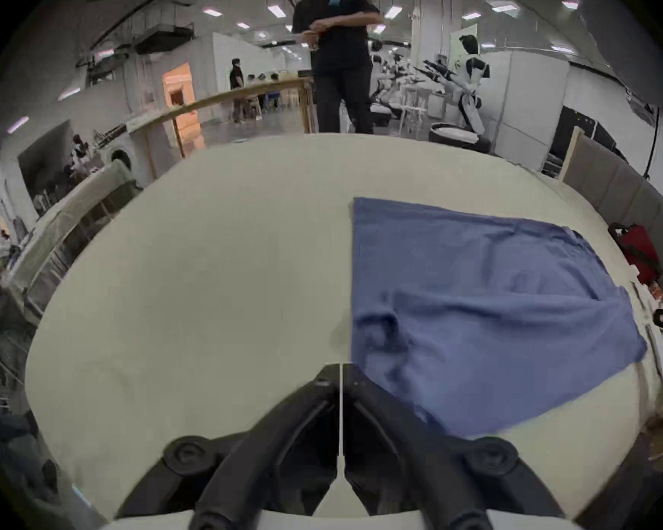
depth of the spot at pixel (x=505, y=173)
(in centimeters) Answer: About 57.9 centimeters.
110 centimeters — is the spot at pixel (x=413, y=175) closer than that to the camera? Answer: Yes.
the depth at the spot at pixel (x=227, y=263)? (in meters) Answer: About 0.258 meters.
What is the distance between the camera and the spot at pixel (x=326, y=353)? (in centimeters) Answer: About 18.1 centimeters.
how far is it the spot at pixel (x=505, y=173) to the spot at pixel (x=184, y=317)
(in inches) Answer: About 38.3 inches.
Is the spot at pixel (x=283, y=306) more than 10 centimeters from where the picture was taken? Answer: Yes.
